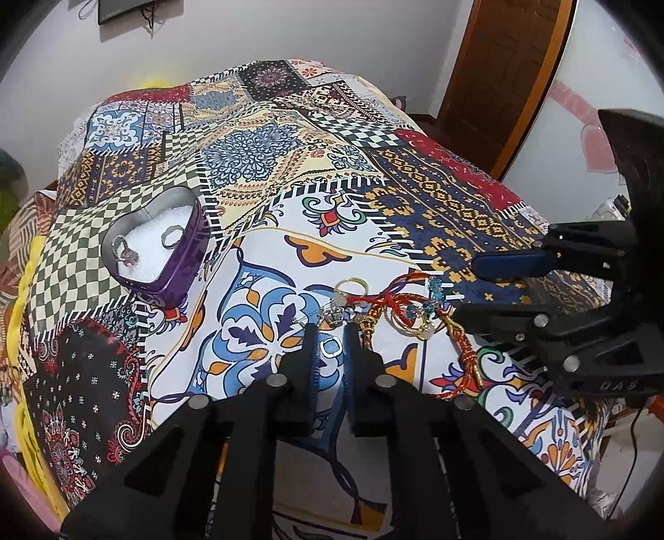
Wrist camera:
Operator: How far does the camera sit from the purple heart-shaped tin located at (x=166, y=249)? [millimeters]
Robot: It's 163 mm away.
Operator: Is the spot at pixel (x=485, y=105) more than 650 mm from where the picture was taken?
Robot: yes
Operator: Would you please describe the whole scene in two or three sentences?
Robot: A black gripper reaches over a bed covered with a colourful, patchwork-style patterned spread. A small pile of jewellery and red cords lies near the gripper, and an open heart-shaped container with a white lining holding rings sits to the left. Behind the bed are pale walls and a brown door.
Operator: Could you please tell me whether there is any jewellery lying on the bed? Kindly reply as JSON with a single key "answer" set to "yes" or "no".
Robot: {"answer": "yes"}
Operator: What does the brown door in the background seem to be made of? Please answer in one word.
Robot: Wood
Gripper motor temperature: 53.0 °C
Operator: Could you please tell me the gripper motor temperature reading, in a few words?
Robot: It is 53.0 °C.
Operator: How far is the spot located at (x=125, y=251) to the spot at pixel (x=519, y=349)? [millimeters]
Robot: That's roughly 277 mm.
Operator: Which object, the spot located at (x=125, y=251) or the patchwork bedspread located at (x=266, y=158), has more distance to the camera?
Robot: The patchwork bedspread, by depth.
